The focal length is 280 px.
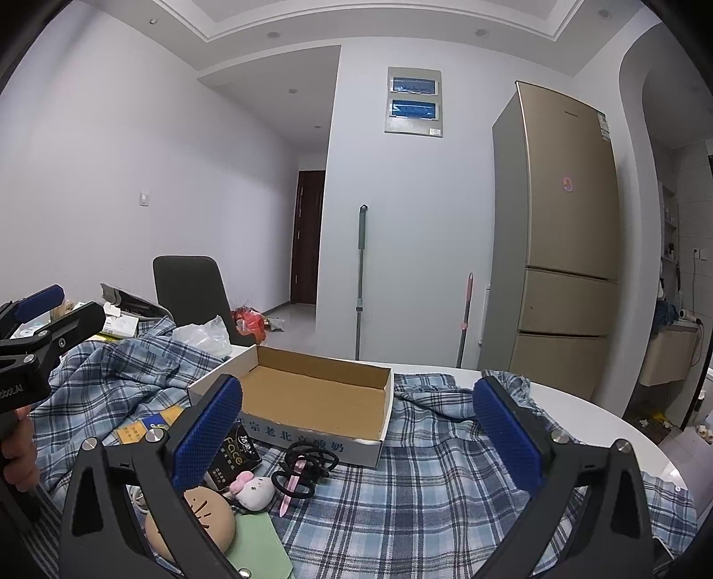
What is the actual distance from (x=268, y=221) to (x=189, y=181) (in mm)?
1584

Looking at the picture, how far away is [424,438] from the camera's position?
302 mm

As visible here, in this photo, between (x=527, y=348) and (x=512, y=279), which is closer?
(x=527, y=348)

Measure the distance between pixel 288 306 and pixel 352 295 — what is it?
2851 mm

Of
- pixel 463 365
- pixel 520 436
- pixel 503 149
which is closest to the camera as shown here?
pixel 520 436

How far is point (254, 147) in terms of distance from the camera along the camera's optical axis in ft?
8.808

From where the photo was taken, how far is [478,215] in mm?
1319

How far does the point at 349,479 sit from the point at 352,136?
1.577 m

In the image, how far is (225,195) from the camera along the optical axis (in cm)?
237.4

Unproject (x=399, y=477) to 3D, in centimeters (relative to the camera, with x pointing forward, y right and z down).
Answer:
(23.6, 4.5, 18.5)

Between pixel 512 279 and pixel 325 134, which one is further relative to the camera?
pixel 325 134

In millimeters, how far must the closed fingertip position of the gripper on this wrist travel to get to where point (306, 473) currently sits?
164

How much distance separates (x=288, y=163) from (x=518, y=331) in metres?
3.814

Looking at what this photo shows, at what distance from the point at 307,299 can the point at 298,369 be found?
392.8 cm

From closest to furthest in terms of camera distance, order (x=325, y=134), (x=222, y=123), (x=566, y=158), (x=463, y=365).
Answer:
(x=566, y=158)
(x=463, y=365)
(x=222, y=123)
(x=325, y=134)

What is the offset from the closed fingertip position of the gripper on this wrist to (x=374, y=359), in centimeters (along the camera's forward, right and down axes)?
(138.5, 11.1, 31.3)

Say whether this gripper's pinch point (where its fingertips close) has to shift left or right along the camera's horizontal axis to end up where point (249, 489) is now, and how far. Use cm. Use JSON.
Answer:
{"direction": "left", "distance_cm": 8.8}

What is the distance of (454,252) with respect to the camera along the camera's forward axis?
4.504 ft

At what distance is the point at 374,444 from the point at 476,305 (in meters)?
1.320

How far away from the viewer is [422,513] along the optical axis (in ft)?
0.606

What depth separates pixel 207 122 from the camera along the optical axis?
5.910ft

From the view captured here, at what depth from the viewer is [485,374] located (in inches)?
19.37

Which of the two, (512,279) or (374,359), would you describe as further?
(374,359)

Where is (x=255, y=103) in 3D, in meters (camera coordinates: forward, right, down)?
(2.175, -1.037, -2.017)

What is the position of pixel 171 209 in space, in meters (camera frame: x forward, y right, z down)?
(1.693, -1.418, -0.684)

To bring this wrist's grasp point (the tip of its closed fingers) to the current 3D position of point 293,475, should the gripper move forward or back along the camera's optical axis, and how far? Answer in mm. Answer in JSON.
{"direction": "forward", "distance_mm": 85}

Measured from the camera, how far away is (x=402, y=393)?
1.348ft
